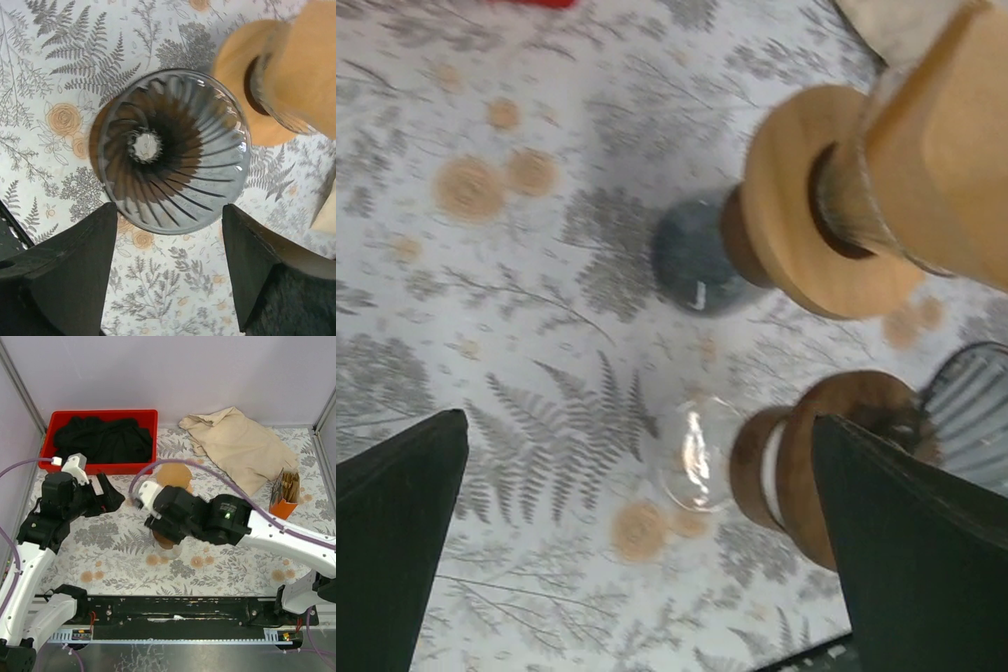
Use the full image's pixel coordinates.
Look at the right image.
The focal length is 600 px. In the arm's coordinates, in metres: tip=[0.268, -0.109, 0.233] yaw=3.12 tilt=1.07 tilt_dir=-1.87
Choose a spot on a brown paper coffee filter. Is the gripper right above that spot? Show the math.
Brown paper coffee filter: at (976, 140)
Where the gripper would land: (470, 420)
Offset right in the image ≈ 0.136 m
Offset up in the image ≈ 0.103 m
Image right, in the arm's axes = (cos(yaw), sin(yaw)) = (cos(3.12), sin(3.12)) = (-1.000, 0.022)
Image up, in the arm's axes = (-sin(yaw), cos(yaw)) = (-0.022, -1.000)
Move = offset right · image right + offset up · image up = 0.136 · (-1.000, 0.022) + 0.103 · (-0.022, -1.000) = (-0.138, -0.100) m
New position = tip + move = (0.268, -0.109) + (-0.138, -0.100) = (0.130, -0.209) m
Distance to move = √((-0.138)² + (-0.100)²) = 0.170 m
Lined up (within 0.02 m)? 0.170 ≥ 0.02, so no
